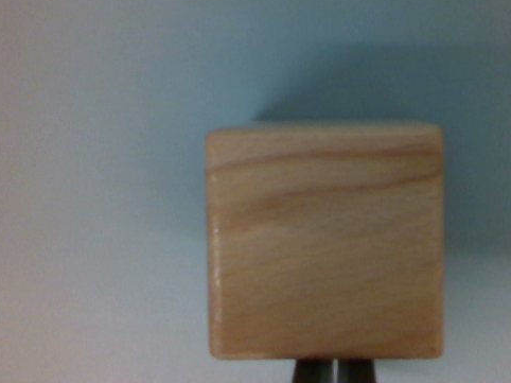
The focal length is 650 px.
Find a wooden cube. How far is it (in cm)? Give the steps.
Location: (327, 212)
Edges: (208, 242), (443, 240)
Size in the image = sqrt((443 - 208)^2 + (242 - 240)^2) = 235 px
True size ≈ 4.3 cm
Depth = focal length * true size / size in the image = 650 * 4.3 / 235 = 11.9 cm
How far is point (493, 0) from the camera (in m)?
0.16
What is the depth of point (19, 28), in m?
0.16
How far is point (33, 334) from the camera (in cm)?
16.7
